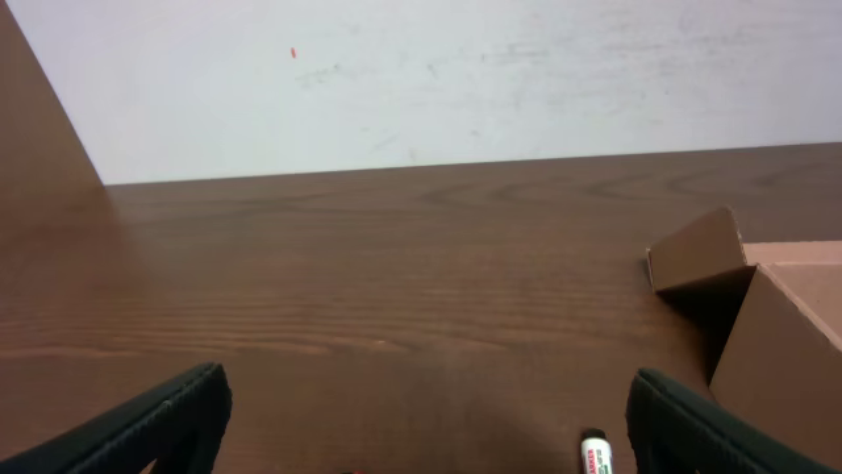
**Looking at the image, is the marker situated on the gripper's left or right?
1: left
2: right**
2

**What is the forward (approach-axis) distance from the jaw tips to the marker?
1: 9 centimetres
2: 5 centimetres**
1

